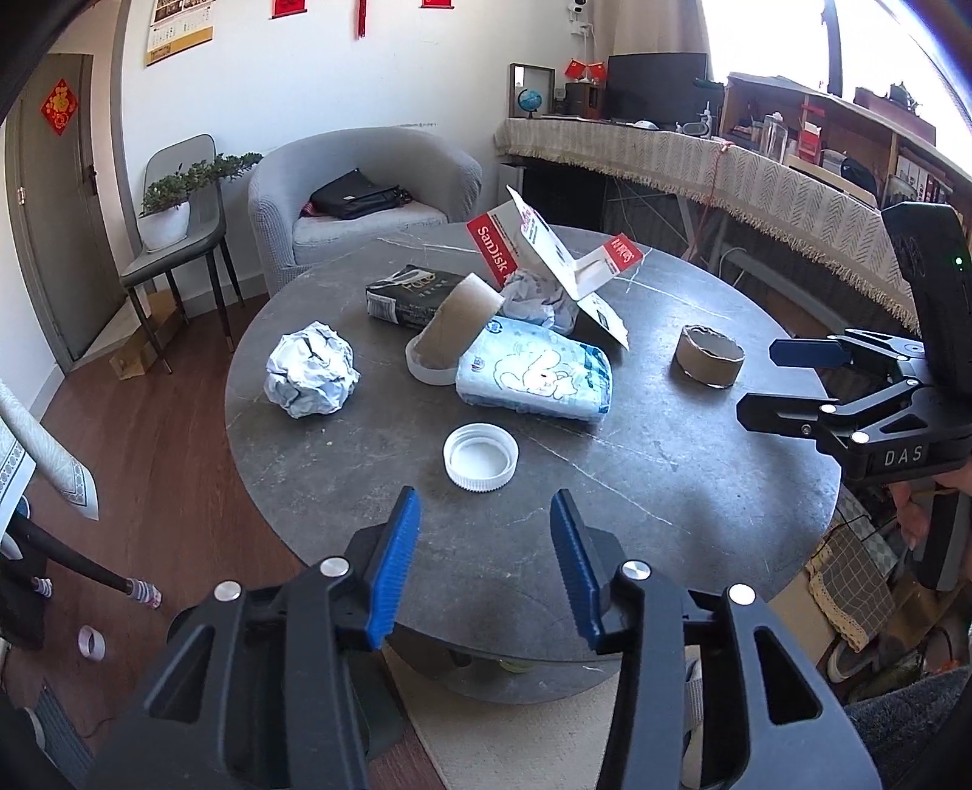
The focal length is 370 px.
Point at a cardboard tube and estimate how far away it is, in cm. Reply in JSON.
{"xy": [474, 302], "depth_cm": 16.8}
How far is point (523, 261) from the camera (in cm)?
25.6
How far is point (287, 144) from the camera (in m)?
1.110
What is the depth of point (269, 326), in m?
0.252
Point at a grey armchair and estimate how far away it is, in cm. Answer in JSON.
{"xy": [443, 179], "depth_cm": 102.4}
